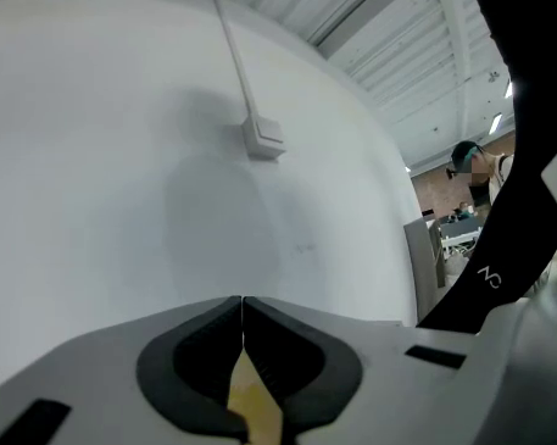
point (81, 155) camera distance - 15.8 cm
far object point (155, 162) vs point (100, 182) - point (155, 162)
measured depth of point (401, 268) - 86.3 cm
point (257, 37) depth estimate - 55.0 cm
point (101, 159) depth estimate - 18.0 cm
